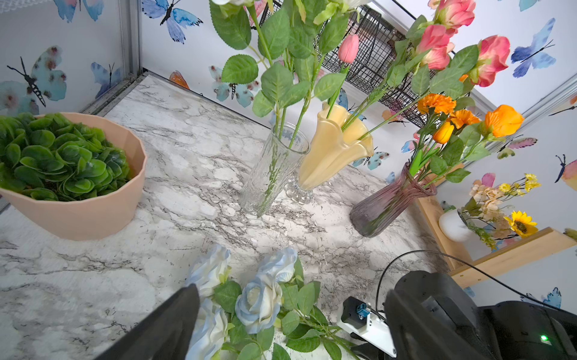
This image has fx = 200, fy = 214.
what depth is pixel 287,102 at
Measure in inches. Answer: 10.7
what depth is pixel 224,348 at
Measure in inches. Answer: 10.8
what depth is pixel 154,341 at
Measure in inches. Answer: 2.7
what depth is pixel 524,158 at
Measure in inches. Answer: 28.0
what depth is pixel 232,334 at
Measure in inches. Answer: 11.0
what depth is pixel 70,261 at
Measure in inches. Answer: 10.8
